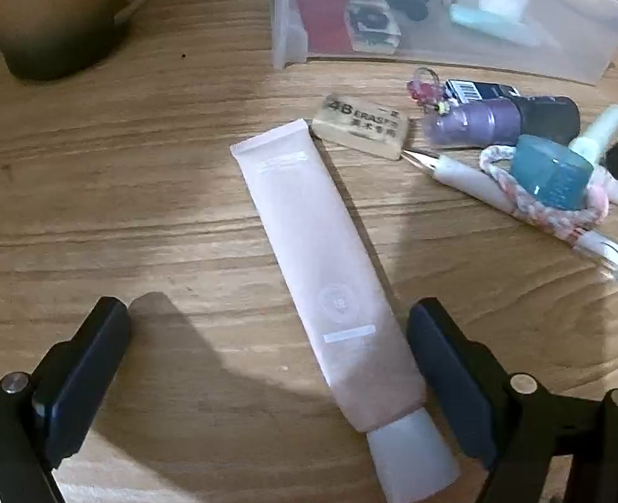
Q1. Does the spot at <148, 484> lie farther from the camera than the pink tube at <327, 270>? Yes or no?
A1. no

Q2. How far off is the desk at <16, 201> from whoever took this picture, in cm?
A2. about 13.5 centimetres

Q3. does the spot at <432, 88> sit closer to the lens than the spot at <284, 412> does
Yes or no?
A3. no

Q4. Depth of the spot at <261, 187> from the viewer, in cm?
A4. about 14.3 centimetres

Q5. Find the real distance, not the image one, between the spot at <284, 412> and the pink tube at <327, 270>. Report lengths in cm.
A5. about 4.7 centimetres

